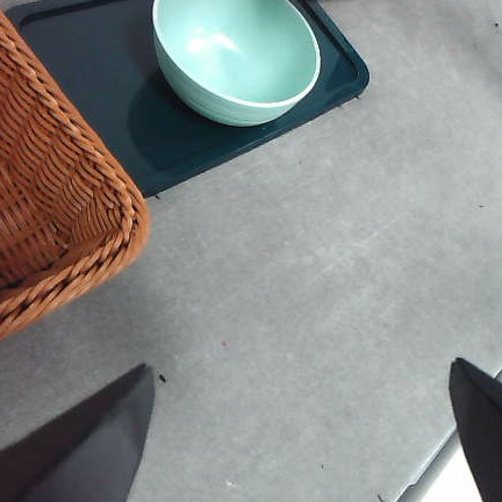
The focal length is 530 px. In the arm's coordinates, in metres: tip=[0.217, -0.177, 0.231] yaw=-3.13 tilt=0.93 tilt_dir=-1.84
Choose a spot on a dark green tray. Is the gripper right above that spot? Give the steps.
Dark green tray: pixel (92, 36)
Where the gripper would land: (176, 479)
Error right in the image ~ -0.099 m
Error up in the image ~ 0.292 m
Image right, in the arm's axes = (cos(yaw), sin(yaw)) = (cos(-3.13), sin(-3.13)) = (-1.000, -0.012)
Image up, in the arm's axes = (-sin(yaw), cos(yaw)) = (0.012, -1.000)
Move = error right * image right + error up * image up = -0.099 * (-1.000, -0.012) + 0.292 * (0.012, -1.000) = (0.103, -0.291) m
New position = tip + move = (0.217, -0.177) + (0.103, -0.291) = (0.320, -0.468) m
Distance to move = sqrt(0.103**2 + (-0.291)**2) = 0.309 m
Lined up (within 0.02 m)? 0.309 >= 0.02, so no
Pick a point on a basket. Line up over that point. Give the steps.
Basket: pixel (56, 219)
Where the gripper would land: (176, 479)
Error right in the image ~ -0.090 m
Error up in the image ~ 0.136 m
Image right, in the arm's axes = (cos(yaw), sin(yaw)) = (cos(-3.13), sin(-3.13)) = (-1.000, -0.012)
Image up, in the arm's axes = (-sin(yaw), cos(yaw)) = (0.012, -1.000)
Move = error right * image right + error up * image up = -0.090 * (-1.000, -0.012) + 0.136 * (0.012, -1.000) = (0.092, -0.135) m
New position = tip + move = (0.217, -0.177) + (0.092, -0.135) = (0.309, -0.312) m
Distance to move = sqrt(0.092**2 + (-0.135)**2) = 0.163 m
Lined up to begin with (within 0.02 m)? 0.163 >= 0.02, so no
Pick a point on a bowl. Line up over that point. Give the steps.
Bowl: pixel (237, 50)
Where the gripper would land: (176, 479)
Error right in the image ~ 0.008 m
Error up in the image ~ 0.318 m
Image right, in the arm's axes = (cos(yaw), sin(yaw)) = (cos(-3.13), sin(-3.13)) = (-1.000, -0.012)
Image up, in the arm's axes = (-sin(yaw), cos(yaw)) = (0.012, -1.000)
Move = error right * image right + error up * image up = 0.008 * (-1.000, -0.012) + 0.318 * (0.012, -1.000) = (-0.004, -0.318) m
New position = tip + move = (0.217, -0.177) + (-0.004, -0.318) = (0.213, -0.495) m
Distance to move = sqrt((-0.004)**2 + (-0.318)**2) = 0.318 m
Lined up to begin with (within 0.02 m)? 0.318 >= 0.02, so no
